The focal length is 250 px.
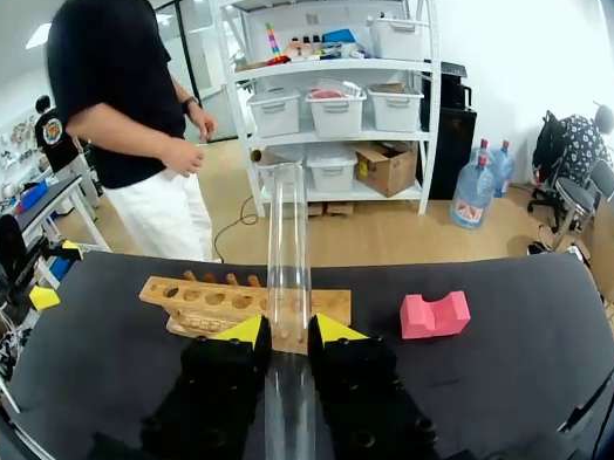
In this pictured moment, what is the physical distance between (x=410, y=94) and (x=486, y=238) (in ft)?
3.42

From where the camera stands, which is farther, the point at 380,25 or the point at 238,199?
the point at 238,199

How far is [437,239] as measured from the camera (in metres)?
1.40

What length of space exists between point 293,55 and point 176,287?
1334 mm

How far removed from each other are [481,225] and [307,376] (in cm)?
177.4

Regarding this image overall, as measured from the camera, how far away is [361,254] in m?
1.41

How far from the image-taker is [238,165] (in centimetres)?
251.9

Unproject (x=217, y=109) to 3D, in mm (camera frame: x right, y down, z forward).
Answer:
(-1236, -1687, 3002)

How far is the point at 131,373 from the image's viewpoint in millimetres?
232

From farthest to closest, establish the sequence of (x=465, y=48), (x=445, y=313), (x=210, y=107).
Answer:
(x=210, y=107), (x=465, y=48), (x=445, y=313)

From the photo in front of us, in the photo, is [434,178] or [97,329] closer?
[97,329]

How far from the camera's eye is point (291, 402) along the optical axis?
0.10 meters

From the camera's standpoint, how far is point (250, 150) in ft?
4.67

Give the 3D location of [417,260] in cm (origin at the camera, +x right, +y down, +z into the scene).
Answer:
(63.4, 17.5, 131.4)

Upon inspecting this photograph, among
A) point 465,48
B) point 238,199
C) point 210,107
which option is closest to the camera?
point 465,48

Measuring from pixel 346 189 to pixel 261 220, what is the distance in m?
0.64

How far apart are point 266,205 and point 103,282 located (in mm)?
1429

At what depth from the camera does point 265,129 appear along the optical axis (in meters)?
1.32

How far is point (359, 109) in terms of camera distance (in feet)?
3.64

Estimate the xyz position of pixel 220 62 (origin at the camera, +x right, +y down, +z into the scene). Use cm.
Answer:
(-108.1, -215.2, 250.3)

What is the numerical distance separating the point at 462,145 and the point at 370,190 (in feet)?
2.42

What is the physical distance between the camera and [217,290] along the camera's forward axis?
0.797 feet
